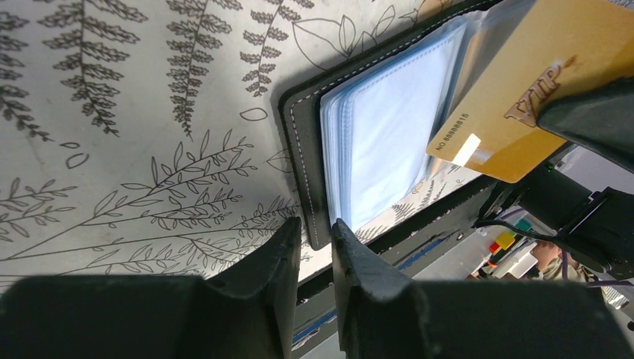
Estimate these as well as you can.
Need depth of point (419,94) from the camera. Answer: That's 129 mm.
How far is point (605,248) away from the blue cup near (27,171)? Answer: I can't answer that: there isn't a blue cup in the photo.
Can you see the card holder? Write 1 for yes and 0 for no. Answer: 1
